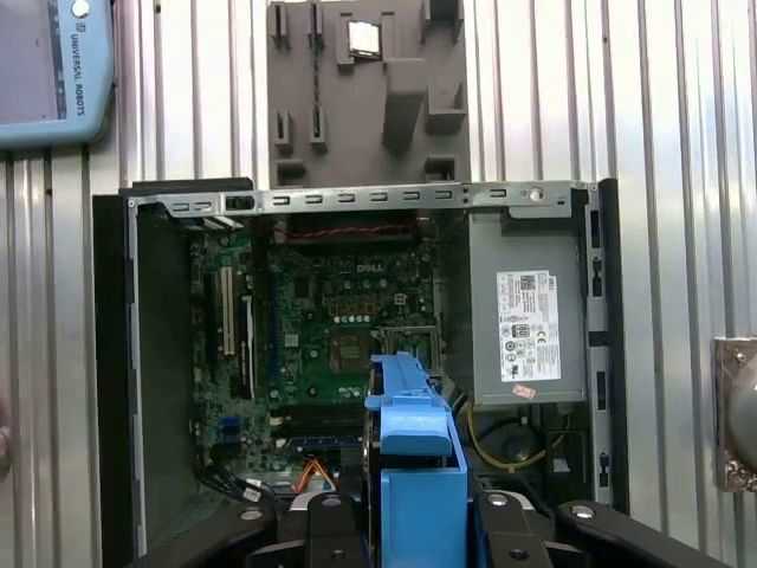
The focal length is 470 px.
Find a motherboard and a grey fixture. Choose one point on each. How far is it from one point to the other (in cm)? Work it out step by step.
Motherboard: pixel (344, 308), depth: about 47.1 cm
Grey fixture: pixel (368, 83), depth: about 48.7 cm
Offset in the image plane: about 23.5 cm
Depth offset = 48.7 - 47.1 = 1.6 cm
Distance = sqrt(offset in the image plane^2 + depth offset^2) = sqrt(23.5^2 + 1.6^2) = 23.6 cm
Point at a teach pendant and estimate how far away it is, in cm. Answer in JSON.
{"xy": [53, 71], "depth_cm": 46.1}
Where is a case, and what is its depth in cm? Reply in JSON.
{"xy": [112, 356], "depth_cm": 31.4}
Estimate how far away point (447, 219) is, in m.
0.387
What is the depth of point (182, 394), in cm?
43.1
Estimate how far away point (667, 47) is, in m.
0.501
